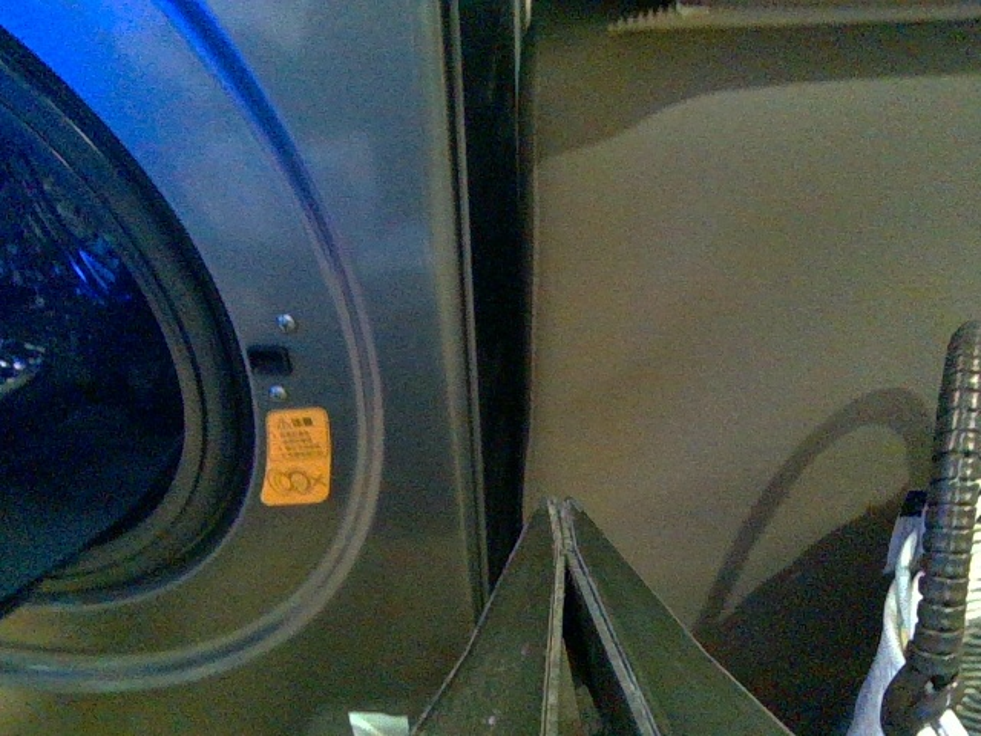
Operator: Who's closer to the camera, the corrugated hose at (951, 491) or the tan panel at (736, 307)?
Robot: The corrugated hose is in front.
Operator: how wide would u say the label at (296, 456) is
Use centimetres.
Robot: Around 3.5 cm, I'd say.
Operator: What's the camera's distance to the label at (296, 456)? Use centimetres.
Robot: The camera is 30.5 cm from the label at (296, 456).
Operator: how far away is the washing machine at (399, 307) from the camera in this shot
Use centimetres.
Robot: 25.2 cm from the camera.
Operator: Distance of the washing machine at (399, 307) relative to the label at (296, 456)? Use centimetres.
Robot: It's about 10.5 cm.
